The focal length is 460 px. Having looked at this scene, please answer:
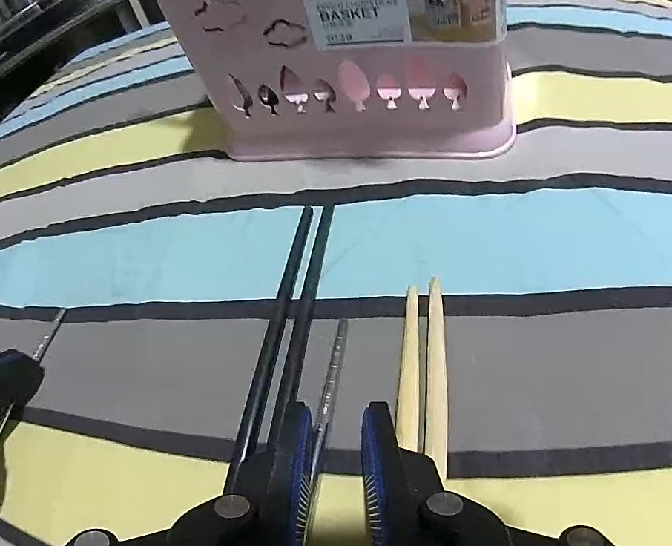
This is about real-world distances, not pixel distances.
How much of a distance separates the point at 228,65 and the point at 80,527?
194mm

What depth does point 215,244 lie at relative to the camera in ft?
0.60

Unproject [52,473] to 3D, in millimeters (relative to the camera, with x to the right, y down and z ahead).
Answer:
(-107, 73, 135)

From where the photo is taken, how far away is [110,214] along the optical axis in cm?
21.9

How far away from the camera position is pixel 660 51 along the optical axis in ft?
0.70

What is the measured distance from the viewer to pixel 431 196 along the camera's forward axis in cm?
17.2

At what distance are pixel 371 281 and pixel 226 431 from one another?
2.71 inches

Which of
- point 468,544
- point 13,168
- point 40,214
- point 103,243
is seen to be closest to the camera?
point 468,544

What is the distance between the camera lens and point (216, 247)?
183 mm

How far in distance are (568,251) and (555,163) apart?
0.05 m

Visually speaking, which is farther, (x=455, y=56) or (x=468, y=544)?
(x=455, y=56)

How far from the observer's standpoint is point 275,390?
5.45 inches

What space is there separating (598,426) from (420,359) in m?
0.06

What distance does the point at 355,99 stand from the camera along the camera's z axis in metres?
0.19

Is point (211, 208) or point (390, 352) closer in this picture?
point (390, 352)

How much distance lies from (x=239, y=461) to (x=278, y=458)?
0.138 feet

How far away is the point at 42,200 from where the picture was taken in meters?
0.25

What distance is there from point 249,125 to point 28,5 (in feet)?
4.15

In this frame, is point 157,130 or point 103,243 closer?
point 103,243

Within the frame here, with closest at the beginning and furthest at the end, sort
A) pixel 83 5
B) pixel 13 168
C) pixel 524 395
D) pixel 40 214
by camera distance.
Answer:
pixel 524 395
pixel 40 214
pixel 13 168
pixel 83 5

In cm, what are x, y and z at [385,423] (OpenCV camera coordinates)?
(1.2, 3.7, 10.6)

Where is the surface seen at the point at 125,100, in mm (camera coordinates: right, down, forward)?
(-162, -137, 311)

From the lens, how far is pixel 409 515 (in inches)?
2.92
